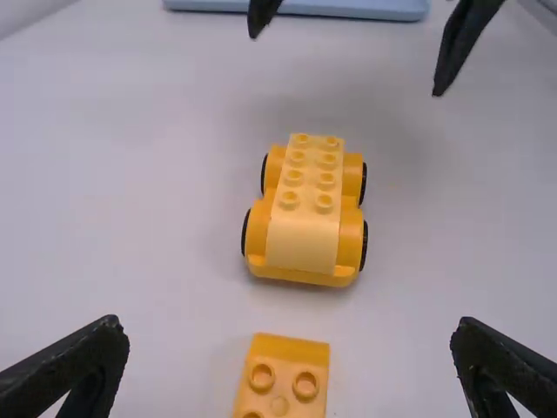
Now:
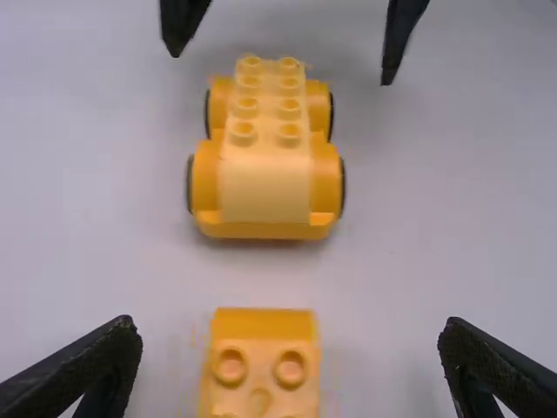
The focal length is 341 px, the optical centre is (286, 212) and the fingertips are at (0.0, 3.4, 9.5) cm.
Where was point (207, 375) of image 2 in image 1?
[243, 382]
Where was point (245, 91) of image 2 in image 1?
[294, 164]
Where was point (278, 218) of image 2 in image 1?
[310, 267]
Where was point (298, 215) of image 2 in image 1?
[325, 267]
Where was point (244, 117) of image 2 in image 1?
[290, 186]
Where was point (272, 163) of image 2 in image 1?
[309, 225]
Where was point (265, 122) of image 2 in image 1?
[306, 191]
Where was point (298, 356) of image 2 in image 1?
[313, 377]
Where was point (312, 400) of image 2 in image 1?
[319, 413]
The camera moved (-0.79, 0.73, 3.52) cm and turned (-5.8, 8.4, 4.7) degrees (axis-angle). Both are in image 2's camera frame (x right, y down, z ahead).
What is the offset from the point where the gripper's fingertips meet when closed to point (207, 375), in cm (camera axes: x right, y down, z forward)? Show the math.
Match in image 1: (243, 382)
Lens distortion: small
Without the rotation = (243, 382) rotated by (5.8, -8.4, -4.7) degrees = (207, 349)
Disparity in y = 349 - 375 = -26 px
Pixels from centre = 349 - 212 = 137 px
Depth = (focal length * move down - pixels from centre * move ahead) / disparity = (341 * 0.73 - 137 * 3.52) / (-26) = (248.93 - 482.24) / (-26) = -233.31 / (-26) = 9.0 cm
Right of the camera = (x - centre x) * depth / focal length = (207 - 286) * 9.0 / 341 = -2.1 cm
Down from the camera = (y - centre y) * depth / focal length = (375 - 212) * 9.0 / 341 = 4.3 cm
From the fingertips = (right, down, depth) - fingertips = (-2.1, 4.3, 9.0) - (0.0, 3.4, 9.5) = (-2.1, 0.9, -0.5) cm
If I closed now, would that point be between the fingertips? maybe
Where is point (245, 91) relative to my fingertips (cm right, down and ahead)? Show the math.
Match in image 1: (294, 164)
Lens distortion: small
Without the rotation = (294, 164) rotated by (5.8, -8.4, -4.7) degrees = (238, 129)
Disparity in y = 129 - 91 = 38 px
Pixels from centre = 129 - 212 = -83 px
Depth = (focal length * move down - pixels from centre * move ahead) / disparity = (341 * 0.73 - (-83) * 3.52) / 38 = (248.93 - (-292.16)) / 38 = 541.09 / 38 = 14.2 cm
Right of the camera = (x - centre x) * depth / focal length = (245 - 286) * 14.2 / 341 = -1.7 cm
Down from the camera = (y - centre y) * depth / focal length = (91 - 212) * 14.2 / 341 = -5.0 cm
From the fingertips = (right, down, depth) - fingertips = (-1.7, -5.0, 14.2) - (0.0, 3.4, 9.5) = (-1.7, -8.4, 4.7) cm
If I closed now, would that point be between the fingertips? no
